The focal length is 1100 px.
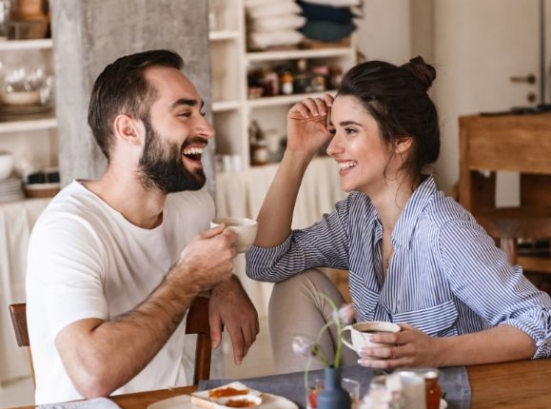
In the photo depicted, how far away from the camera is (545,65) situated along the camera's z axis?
773cm

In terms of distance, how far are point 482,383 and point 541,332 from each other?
219mm

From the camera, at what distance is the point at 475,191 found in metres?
5.27

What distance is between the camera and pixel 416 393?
5.84ft

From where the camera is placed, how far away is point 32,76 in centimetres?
546

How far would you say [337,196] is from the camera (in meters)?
6.50

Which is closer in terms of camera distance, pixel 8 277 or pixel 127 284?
pixel 127 284

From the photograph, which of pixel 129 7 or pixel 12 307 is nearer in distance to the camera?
pixel 12 307

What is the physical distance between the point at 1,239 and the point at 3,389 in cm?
69

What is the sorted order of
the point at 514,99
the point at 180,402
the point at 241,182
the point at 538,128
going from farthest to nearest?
the point at 514,99
the point at 241,182
the point at 538,128
the point at 180,402

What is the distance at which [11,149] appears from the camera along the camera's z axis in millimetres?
5531

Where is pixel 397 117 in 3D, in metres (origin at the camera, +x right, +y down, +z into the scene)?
(0.31, -0.22, 2.81)

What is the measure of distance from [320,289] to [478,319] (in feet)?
1.36

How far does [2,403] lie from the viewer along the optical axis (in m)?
4.77

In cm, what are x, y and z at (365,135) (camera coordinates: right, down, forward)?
(23, -17, 280)

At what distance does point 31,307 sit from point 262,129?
4204 millimetres

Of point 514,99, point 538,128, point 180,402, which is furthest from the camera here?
point 514,99

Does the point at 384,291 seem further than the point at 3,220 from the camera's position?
No

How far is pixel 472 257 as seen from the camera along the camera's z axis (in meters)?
2.47

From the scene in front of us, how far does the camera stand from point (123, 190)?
2649 mm

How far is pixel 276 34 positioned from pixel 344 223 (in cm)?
337

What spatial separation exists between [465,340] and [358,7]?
178 inches

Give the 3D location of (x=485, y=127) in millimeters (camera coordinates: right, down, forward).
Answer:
(961, -350, 5067)
